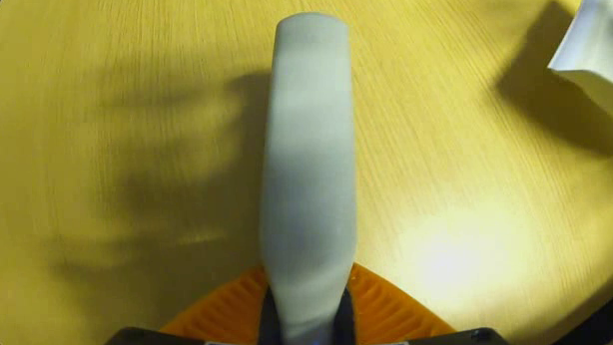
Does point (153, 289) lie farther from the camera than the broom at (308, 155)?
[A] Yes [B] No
[A]
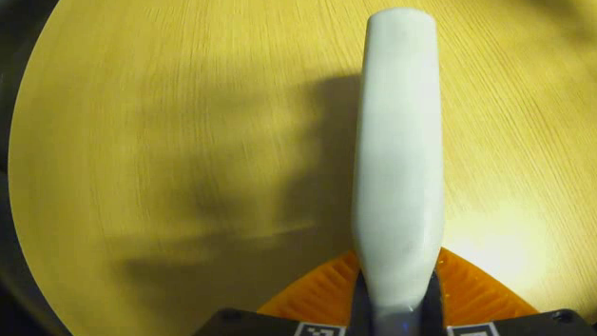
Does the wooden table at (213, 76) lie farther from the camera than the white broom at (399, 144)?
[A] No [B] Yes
[B]
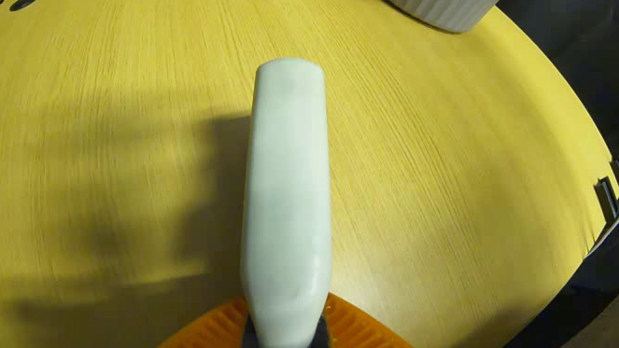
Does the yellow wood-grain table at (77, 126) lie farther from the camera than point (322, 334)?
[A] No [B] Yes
[B]
